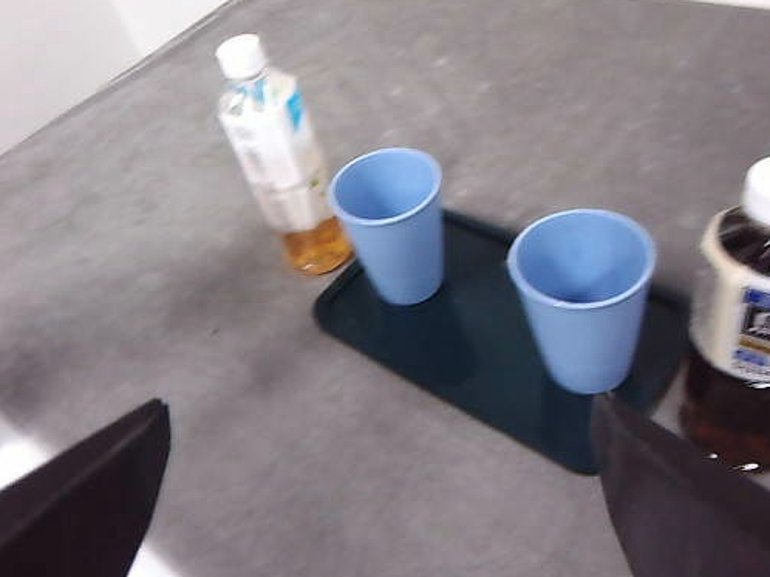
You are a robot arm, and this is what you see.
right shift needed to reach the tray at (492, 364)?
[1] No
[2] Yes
[2]
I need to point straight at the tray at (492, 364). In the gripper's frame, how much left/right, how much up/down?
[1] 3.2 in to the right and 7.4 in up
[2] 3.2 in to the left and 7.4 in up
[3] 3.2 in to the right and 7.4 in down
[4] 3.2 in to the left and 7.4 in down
[3]
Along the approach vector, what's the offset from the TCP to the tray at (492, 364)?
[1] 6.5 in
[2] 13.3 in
[2]
